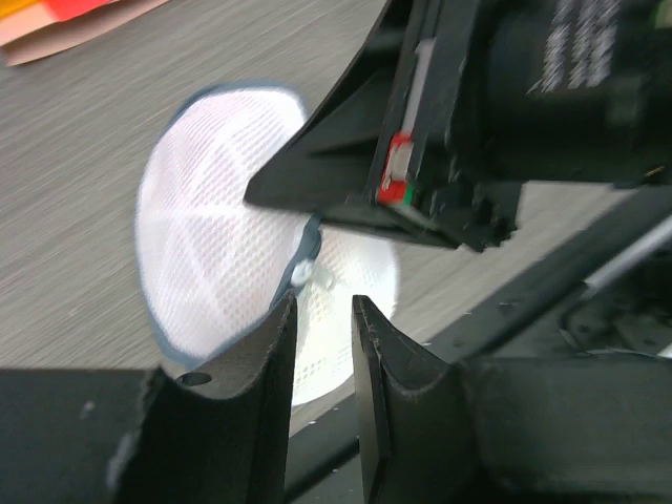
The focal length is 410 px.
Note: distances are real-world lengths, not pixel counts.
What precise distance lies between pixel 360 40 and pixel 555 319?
296 mm

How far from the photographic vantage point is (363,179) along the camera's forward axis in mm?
142

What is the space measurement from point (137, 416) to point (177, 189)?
0.670ft

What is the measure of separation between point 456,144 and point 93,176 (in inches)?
12.84

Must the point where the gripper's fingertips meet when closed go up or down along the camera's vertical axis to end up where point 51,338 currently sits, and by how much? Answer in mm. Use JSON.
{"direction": "down", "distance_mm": 47}

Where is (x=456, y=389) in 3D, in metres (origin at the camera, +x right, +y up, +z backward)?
(0.011, -0.013, -0.039)

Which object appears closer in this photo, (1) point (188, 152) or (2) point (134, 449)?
(2) point (134, 449)

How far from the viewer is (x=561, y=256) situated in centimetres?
35.5

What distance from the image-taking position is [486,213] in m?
0.14

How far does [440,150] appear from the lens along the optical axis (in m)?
0.11

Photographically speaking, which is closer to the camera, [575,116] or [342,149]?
[575,116]

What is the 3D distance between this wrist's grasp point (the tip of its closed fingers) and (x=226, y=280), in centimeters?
7.0

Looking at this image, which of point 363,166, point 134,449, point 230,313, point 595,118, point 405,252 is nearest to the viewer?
point 134,449

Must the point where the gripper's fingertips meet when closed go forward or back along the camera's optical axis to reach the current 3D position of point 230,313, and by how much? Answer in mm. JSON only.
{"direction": "forward", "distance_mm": 51}

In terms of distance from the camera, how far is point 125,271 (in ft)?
1.07

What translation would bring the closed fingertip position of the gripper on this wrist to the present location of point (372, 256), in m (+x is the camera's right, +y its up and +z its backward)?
(0.024, 0.017, -0.093)

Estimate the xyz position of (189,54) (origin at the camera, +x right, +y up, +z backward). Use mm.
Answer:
(-128, 174, -356)

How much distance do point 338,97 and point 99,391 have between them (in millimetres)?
146

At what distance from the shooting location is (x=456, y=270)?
0.34 metres

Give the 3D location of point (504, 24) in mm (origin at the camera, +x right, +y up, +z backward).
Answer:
(46, 63, -112)

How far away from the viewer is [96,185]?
336mm

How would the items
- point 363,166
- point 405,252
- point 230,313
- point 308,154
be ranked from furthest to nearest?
point 405,252, point 230,313, point 308,154, point 363,166

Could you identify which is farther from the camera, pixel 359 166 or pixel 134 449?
pixel 359 166

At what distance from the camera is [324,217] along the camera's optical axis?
167mm

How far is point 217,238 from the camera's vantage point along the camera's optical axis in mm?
199

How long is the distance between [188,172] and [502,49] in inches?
6.32

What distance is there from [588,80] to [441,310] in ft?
0.84
